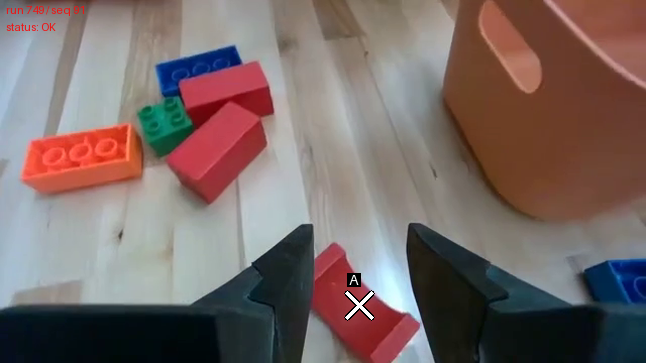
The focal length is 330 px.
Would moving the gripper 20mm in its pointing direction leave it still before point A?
Yes

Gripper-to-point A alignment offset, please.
Right 8mm and down 70mm

